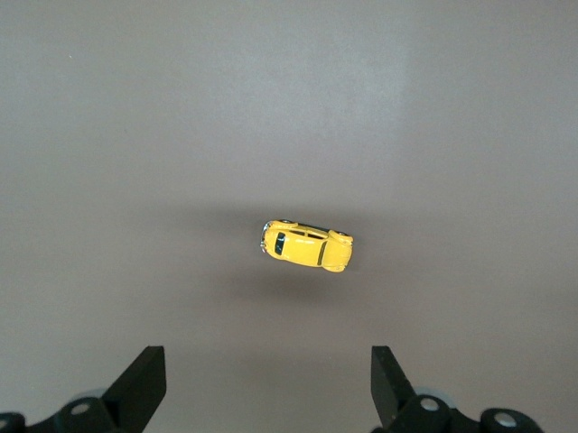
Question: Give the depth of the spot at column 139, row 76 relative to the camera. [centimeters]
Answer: 40.0 cm

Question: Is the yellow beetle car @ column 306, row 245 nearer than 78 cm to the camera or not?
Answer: yes

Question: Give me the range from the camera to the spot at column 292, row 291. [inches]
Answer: 17.6 in

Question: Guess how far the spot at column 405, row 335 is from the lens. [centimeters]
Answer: 45.2 cm

